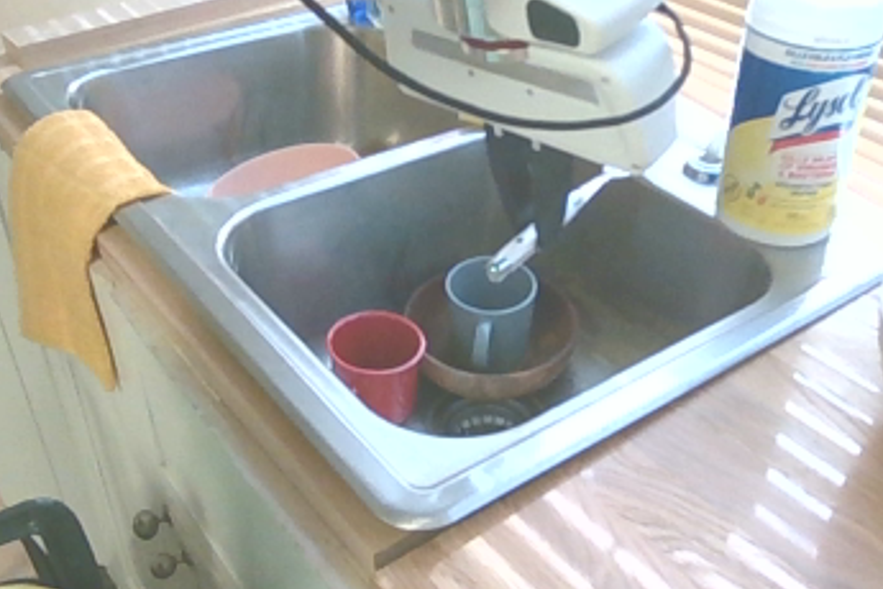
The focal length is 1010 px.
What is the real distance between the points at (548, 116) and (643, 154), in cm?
6.5
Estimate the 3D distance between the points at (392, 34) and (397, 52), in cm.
1.2
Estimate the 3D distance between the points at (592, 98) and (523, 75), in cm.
4.8
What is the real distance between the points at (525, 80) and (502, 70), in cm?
1.7
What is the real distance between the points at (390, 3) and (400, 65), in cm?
4.3
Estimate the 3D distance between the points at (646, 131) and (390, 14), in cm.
18.9
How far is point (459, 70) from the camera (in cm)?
59.8
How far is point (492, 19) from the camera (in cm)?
51.6
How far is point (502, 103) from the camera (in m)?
0.588
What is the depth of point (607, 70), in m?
0.501
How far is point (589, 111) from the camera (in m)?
0.539
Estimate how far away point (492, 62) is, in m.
0.574
